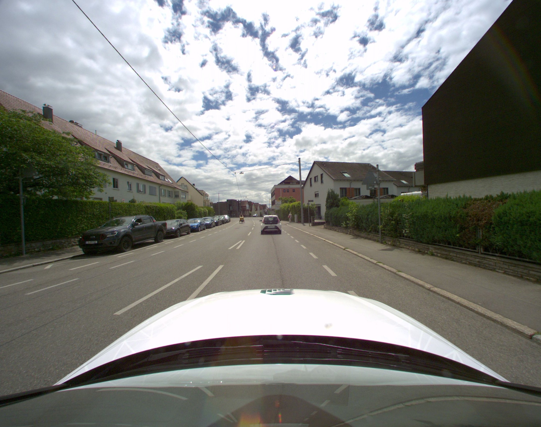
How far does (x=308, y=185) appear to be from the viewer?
136 feet

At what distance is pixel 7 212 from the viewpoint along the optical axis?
8615mm

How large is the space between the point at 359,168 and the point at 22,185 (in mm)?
39897

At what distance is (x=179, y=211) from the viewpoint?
2909 cm

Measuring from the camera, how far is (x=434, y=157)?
10641 millimetres

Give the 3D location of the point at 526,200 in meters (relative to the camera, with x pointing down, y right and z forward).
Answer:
(-0.24, 5.21, 4.18)

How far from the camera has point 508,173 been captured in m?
8.12

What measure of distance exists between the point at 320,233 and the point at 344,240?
3901mm

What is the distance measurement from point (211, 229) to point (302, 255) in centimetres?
1809

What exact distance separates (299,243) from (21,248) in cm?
1256

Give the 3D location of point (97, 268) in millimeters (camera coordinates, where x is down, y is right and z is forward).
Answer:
(1820, -5752, 6595)

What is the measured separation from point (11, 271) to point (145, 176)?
102 feet

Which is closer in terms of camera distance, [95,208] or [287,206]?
[95,208]

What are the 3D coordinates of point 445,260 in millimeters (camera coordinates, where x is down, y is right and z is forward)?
(1317, 4752, 5619)

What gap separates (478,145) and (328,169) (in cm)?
2654

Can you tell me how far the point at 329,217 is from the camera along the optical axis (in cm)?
1684

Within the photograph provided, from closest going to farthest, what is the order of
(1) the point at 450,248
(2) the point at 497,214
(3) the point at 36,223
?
(2) the point at 497,214
(1) the point at 450,248
(3) the point at 36,223

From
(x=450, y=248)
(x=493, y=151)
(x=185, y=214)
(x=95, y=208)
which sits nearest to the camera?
(x=450, y=248)

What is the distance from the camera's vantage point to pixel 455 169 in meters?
9.70

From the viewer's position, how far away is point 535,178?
7471 mm

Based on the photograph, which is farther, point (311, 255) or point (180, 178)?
point (180, 178)

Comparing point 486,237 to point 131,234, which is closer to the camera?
point 486,237

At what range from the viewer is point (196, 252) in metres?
8.38
